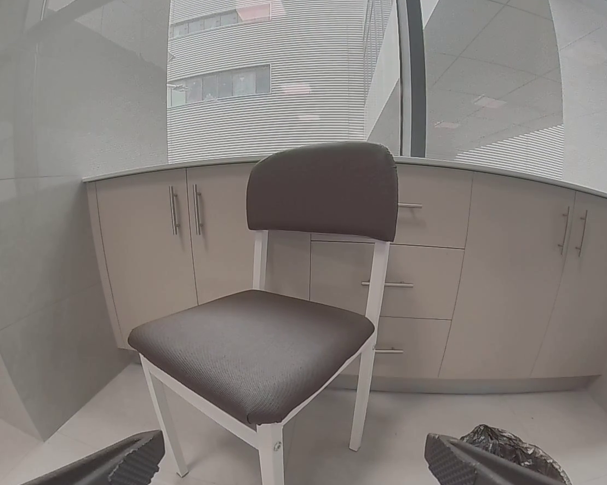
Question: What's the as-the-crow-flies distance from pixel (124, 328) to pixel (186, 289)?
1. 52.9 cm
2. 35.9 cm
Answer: 2. 35.9 cm

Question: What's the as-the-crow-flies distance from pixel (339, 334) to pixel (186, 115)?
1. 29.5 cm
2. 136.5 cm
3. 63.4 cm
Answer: 2. 136.5 cm

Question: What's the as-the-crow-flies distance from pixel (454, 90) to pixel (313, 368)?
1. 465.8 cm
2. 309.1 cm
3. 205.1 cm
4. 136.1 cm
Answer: 4. 136.1 cm

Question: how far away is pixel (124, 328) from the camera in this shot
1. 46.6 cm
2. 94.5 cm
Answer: 2. 94.5 cm

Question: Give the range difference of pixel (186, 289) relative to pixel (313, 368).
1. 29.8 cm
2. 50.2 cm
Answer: 2. 50.2 cm

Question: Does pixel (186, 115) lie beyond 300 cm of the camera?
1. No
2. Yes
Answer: 1. No

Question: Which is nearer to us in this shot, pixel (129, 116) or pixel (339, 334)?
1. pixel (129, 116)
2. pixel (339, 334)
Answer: 2. pixel (339, 334)

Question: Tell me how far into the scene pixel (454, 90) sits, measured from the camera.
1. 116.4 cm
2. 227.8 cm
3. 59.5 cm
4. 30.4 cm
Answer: 1. 116.4 cm

